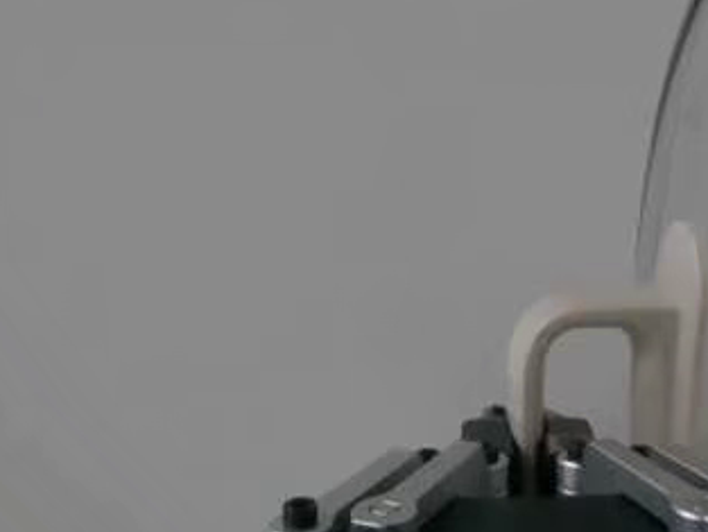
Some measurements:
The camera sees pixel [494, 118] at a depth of 19.3 inches.
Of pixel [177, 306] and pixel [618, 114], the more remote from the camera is pixel [177, 306].
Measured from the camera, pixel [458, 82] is 19.2 inches away.
